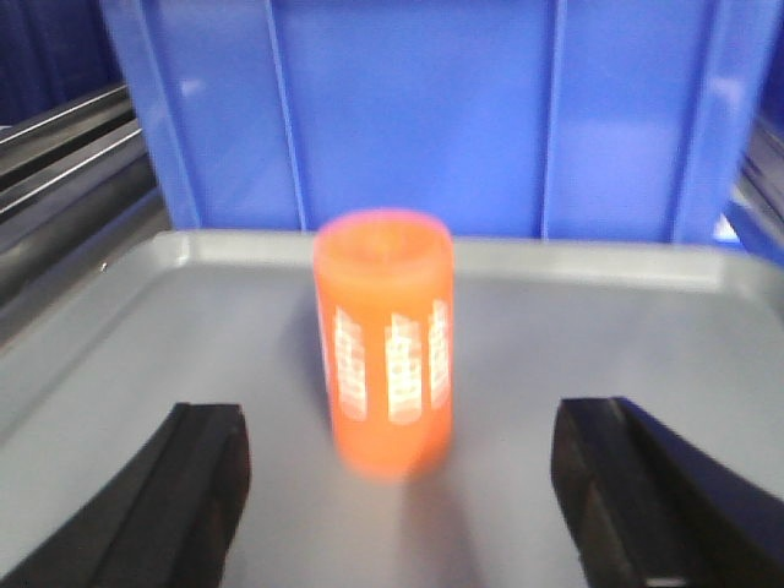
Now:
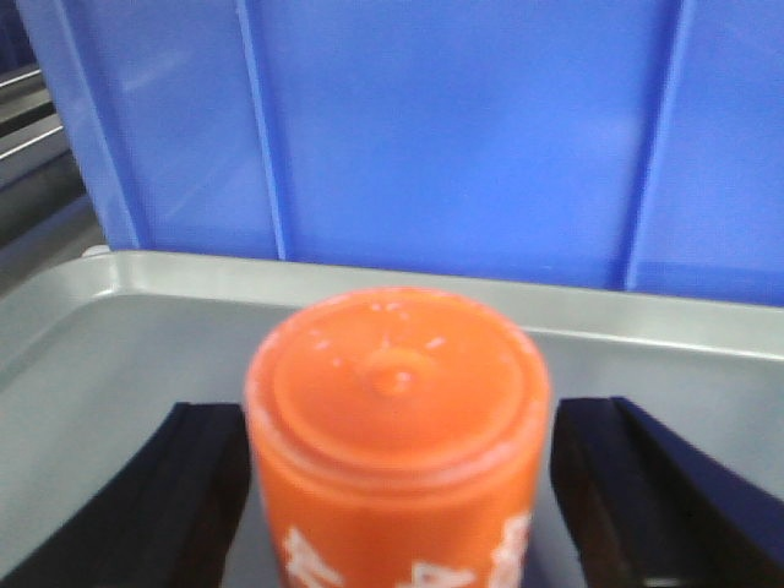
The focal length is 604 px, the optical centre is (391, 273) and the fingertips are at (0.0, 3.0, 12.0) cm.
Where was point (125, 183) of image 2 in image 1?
[190, 173]
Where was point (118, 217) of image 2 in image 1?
[186, 202]
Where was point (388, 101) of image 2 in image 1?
[375, 110]
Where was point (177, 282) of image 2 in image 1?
[231, 250]
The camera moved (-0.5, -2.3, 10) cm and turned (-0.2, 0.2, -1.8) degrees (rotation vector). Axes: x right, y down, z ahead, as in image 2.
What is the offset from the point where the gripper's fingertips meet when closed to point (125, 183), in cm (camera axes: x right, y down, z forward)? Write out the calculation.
Same point in image 1: (190, 173)
Lens distortion: small
Corrected for the turn = (190, 173) rotated by (0.2, -0.2, 1.8) degrees = (191, 164)
Disparity in x = 191 - 125 = 66 px
Pixels from centre = 191 - 391 = -200 px
Depth = (focal length * move right - pixels from centre * move ahead) / disparity = (604 * (-0.5) - (-200) * 10) / 66 = (-302 - (-2000)) / 66 = 1698 / 66 = 25.7 cm
Right of the camera = (x - centre x) * depth / focal length = (125 - 391) * 25.7 / 604 = -11.3 cm
Down from the camera = (y - centre y) * depth / focal length = (183 - 273) * 25.7 / 604 = -3.8 cm
Offset = (right, down, depth) - fingertips = (-11.3, -3.8, 25.7) - (0.0, 3.0, 12.0) = (-11.3, -6.8, 13.7) cm
Between the fingers? no
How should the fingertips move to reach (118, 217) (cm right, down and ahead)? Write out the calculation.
Same point in image 1: (186, 202)
Lens distortion: small
Corrected for the turn = (186, 202) rotated by (0.2, -0.2, 1.8) degrees = (186, 193)
Disparity in x = 186 - 118 = 68 px
Pixels from centre = 186 - 391 = -205 px
Depth = (focal length * move right - pixels from centre * move ahead) / disparity = (604 * (-0.5) - (-205) * 10) / 68 = (-302 - (-2050)) / 68 = 1748 / 68 = 25.7 cm
Right of the camera = (x - centre x) * depth / focal length = (118 - 391) * 25.7 / 604 = -11.6 cm
Down from the camera = (y - centre y) * depth / focal length = (217 - 273) * 25.7 / 604 = -2.4 cm
Offset = (right, down, depth) - fingertips = (-11.6, -2.4, 25.7) - (0.0, 3.0, 12.0) = (-11.6, -5.4, 13.7) cm
Between the fingers? no
